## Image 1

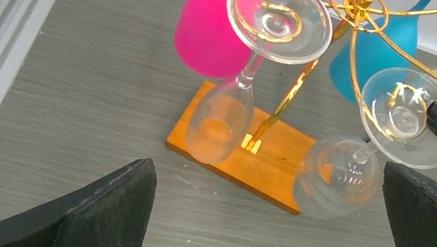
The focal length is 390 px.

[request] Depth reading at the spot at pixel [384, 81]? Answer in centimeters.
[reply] 23.9
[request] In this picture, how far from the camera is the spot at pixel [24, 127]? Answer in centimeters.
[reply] 53.0
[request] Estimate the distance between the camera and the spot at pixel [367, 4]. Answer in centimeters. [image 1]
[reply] 29.5
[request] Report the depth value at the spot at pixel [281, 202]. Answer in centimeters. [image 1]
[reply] 53.8
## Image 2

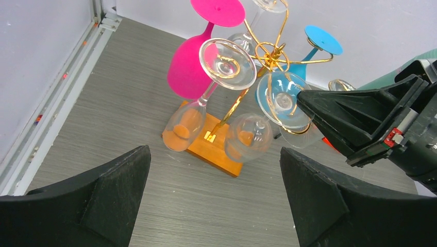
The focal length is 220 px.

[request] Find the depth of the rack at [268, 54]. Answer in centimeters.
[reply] 32.0
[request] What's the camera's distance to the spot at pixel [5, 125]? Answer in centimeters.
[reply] 43.2
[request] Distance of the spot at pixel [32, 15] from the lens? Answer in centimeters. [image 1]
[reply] 61.6
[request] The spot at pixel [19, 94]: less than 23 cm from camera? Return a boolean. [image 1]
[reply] false
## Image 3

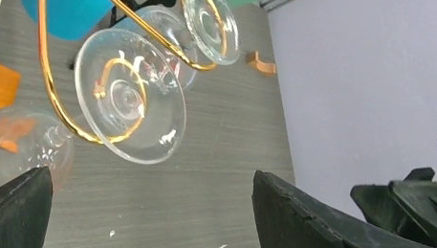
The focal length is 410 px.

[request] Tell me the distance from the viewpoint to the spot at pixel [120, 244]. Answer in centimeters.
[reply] 56.6
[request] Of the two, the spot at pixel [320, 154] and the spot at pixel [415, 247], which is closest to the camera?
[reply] spot at pixel [415, 247]
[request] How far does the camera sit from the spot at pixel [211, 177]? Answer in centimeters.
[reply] 75.1
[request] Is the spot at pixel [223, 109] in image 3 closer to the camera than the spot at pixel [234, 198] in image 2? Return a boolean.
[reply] false
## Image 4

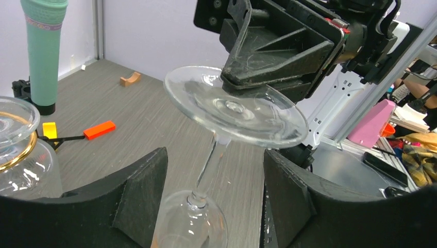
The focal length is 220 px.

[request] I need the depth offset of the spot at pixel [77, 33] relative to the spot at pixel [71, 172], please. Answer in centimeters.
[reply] 26.4
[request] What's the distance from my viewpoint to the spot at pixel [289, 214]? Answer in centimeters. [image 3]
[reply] 11.3
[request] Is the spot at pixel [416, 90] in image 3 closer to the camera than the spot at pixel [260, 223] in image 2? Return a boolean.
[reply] false
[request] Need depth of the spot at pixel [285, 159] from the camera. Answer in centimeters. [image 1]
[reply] 56.8
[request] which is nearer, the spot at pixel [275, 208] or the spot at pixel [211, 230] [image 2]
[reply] spot at pixel [211, 230]
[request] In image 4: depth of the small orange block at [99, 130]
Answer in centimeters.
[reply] 58.4
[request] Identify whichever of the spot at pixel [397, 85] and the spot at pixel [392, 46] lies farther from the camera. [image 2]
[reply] spot at pixel [392, 46]
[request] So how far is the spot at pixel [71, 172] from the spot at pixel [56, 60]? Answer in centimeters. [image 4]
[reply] 27.9
